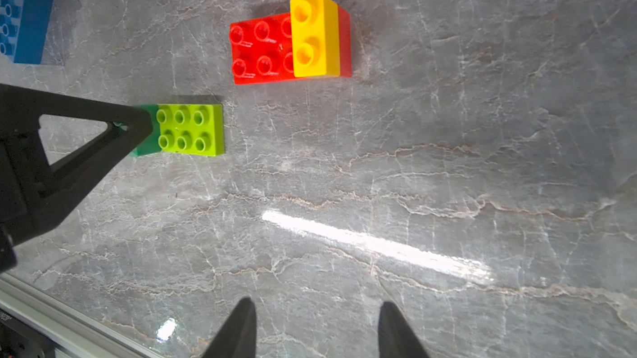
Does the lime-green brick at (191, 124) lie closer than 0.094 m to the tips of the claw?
nope
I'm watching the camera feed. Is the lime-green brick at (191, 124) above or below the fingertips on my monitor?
above
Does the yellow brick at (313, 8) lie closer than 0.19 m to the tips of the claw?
yep
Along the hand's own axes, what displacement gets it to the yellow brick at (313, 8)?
left: 0.001 m, up: 0.079 m, forward: 0.075 m
